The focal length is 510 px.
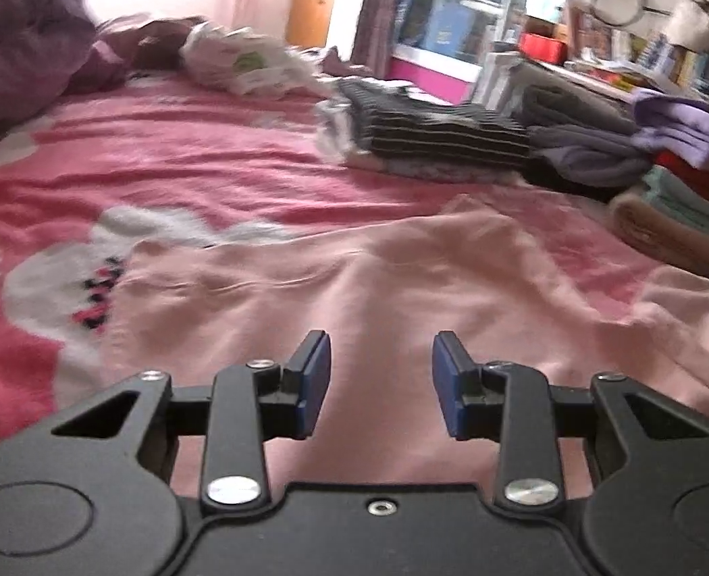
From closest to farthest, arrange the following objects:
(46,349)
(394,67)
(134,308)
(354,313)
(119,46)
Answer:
(46,349), (134,308), (354,313), (119,46), (394,67)

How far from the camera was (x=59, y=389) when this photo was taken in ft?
0.688

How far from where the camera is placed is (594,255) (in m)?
0.446

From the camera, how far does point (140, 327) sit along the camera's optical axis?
24.9 centimetres

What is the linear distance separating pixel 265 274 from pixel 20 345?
0.516ft

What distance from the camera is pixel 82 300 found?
0.864 ft

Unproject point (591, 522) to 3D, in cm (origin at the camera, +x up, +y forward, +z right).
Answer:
(-3.1, 5.4, 2.9)

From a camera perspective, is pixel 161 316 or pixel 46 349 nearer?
pixel 46 349

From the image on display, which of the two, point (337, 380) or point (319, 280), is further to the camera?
point (319, 280)

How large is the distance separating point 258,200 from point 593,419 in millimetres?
363

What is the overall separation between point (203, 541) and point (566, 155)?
61.7 centimetres

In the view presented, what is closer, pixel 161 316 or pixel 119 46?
pixel 161 316

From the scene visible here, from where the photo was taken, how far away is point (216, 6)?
2.901m

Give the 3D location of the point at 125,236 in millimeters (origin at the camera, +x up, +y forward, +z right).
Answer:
(33, 328, -162)

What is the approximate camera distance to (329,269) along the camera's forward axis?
1.070 ft

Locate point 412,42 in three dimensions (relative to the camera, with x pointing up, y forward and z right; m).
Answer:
(1.091, 2.047, 0.255)

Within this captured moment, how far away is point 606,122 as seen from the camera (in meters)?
0.592

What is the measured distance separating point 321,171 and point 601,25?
153.0 centimetres

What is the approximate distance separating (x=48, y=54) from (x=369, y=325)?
54.8cm

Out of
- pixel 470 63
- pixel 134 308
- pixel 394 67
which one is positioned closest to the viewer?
pixel 134 308

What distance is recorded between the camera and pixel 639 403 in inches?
3.26

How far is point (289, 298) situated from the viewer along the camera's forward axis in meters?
0.299

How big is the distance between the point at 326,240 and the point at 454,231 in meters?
0.100
